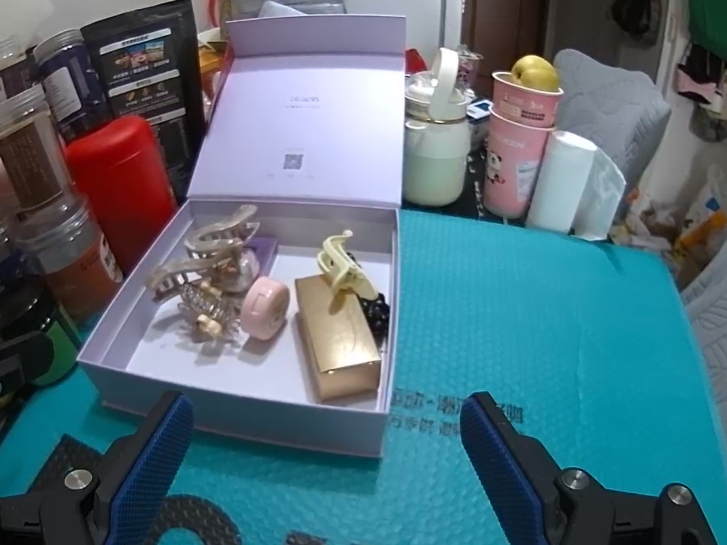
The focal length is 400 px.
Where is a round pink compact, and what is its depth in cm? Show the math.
Pixel: (268, 299)
Edges: (255, 337), (274, 280)
Span in pixels = sqrt((274 - 255)^2 + (337 - 280)^2) = 60 px
True span: about 4.8 cm
Depth = focal length * true span / span in pixels = 400 * 4.8 / 60 = 32.0 cm
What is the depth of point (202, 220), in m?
0.416
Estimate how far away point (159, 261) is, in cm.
35.5
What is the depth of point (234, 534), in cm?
21.1
